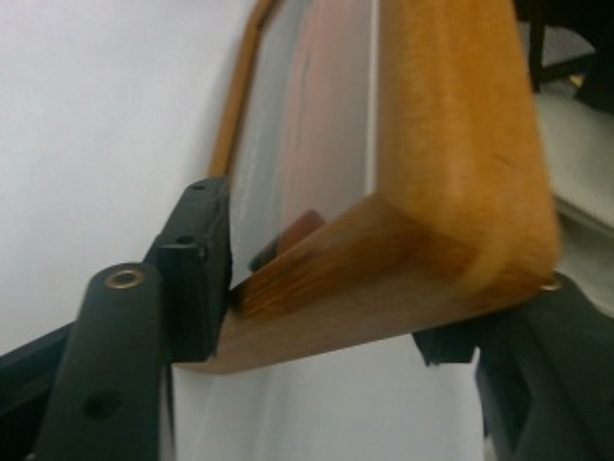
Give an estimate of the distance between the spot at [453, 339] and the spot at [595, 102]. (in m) 0.349m
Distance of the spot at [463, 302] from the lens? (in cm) 6.6cm
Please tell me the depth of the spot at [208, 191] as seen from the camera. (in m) 0.102m
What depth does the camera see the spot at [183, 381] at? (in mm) 142mm
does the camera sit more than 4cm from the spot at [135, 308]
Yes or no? yes
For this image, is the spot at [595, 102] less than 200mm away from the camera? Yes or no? no
